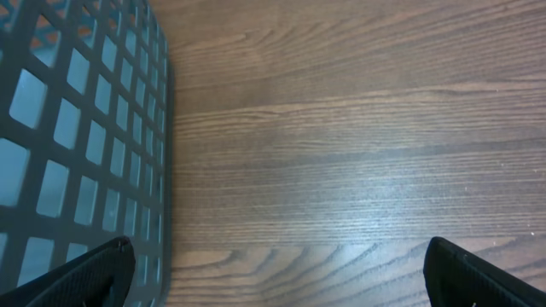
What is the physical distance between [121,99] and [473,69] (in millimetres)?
354

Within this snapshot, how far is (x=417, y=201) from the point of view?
26.0 cm

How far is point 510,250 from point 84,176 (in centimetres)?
32.4

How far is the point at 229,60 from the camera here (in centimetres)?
36.4

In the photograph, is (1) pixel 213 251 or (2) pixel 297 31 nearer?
(1) pixel 213 251

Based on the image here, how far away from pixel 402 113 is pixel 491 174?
100 mm

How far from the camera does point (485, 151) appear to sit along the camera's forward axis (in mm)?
269

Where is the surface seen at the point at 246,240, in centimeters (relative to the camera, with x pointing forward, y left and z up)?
(27.1, 2.7, -8.5)

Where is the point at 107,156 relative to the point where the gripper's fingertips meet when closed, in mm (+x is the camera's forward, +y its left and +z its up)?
(79, 105, 32)

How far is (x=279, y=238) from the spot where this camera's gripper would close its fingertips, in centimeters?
17.8

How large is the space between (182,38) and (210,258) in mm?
304

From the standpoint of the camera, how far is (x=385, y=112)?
11.87 inches

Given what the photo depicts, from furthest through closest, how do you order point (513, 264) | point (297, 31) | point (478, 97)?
point (297, 31), point (478, 97), point (513, 264)

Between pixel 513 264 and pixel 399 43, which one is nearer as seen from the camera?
pixel 513 264

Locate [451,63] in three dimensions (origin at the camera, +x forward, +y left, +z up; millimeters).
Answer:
(313, -202, 104)

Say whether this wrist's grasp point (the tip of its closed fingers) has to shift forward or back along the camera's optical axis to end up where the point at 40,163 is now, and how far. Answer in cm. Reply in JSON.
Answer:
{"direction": "forward", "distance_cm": 2.9}

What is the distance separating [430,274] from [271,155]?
227 millimetres

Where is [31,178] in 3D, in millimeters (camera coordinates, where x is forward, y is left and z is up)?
(118, 105, -11)

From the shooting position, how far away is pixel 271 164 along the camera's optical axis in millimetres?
298

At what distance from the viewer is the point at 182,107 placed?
34.6 cm

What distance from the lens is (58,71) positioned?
144 mm

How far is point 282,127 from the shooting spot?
1.029 ft

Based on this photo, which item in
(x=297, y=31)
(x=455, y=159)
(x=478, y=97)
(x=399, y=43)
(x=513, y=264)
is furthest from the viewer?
(x=297, y=31)

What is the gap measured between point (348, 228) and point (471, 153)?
0.14 m

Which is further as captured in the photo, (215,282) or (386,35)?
(386,35)

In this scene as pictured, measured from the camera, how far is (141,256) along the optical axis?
0.20 m

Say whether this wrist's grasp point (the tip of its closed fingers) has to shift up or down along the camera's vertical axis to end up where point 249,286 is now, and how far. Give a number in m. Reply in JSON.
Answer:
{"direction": "down", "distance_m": 0.088}
